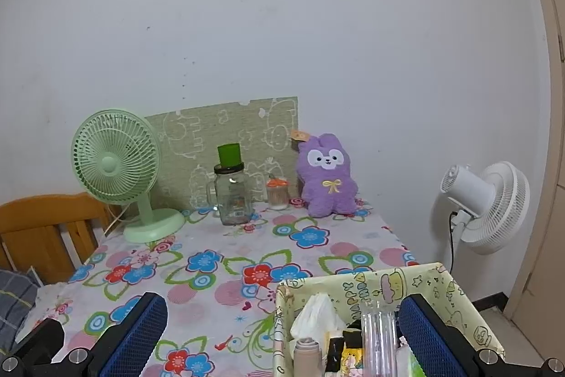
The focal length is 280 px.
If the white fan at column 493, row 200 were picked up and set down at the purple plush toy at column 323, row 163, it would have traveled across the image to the left.
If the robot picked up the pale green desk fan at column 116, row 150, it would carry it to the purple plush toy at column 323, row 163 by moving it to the right in the frame.
